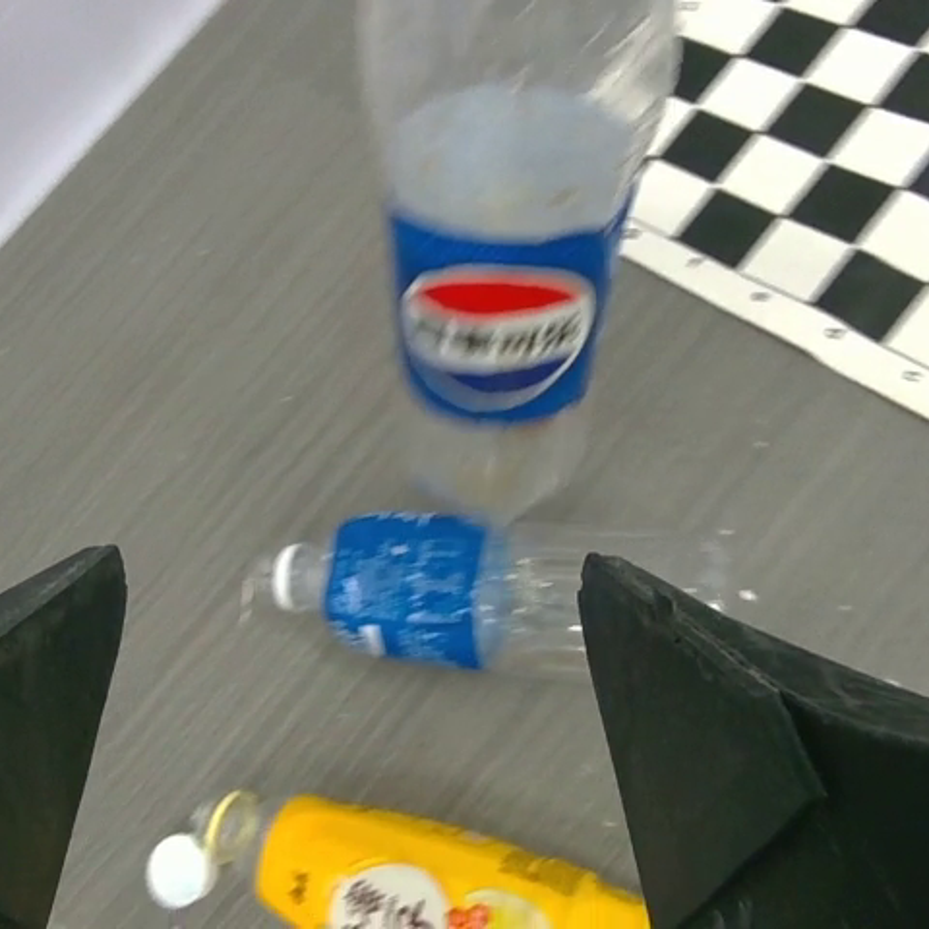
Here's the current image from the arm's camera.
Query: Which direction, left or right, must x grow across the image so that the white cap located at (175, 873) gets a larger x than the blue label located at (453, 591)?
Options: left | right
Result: left
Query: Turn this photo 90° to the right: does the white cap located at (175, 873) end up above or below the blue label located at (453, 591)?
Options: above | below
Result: above
